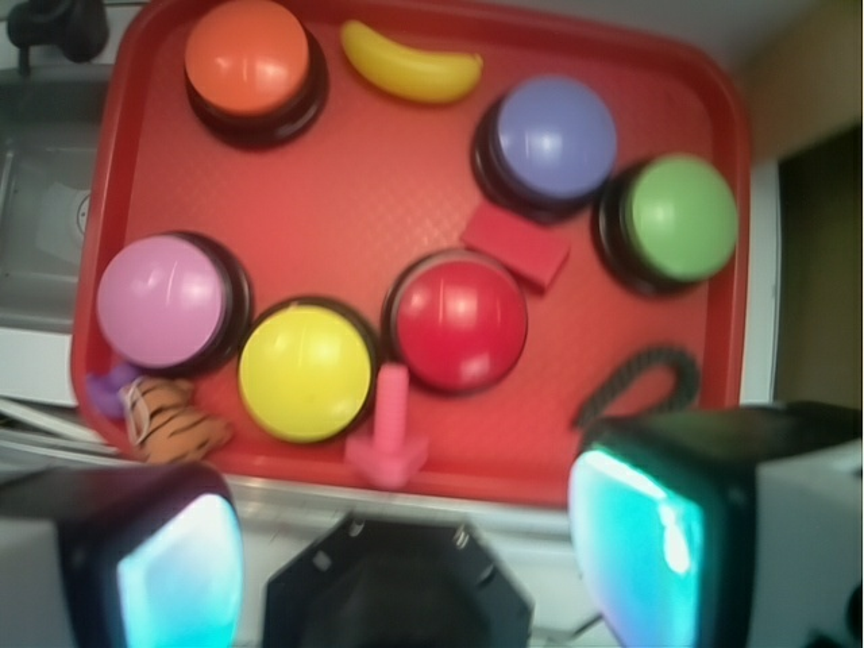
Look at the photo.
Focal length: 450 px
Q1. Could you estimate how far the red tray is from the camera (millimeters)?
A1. 270

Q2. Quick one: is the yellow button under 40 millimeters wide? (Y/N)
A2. N

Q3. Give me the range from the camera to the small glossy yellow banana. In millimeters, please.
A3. 259

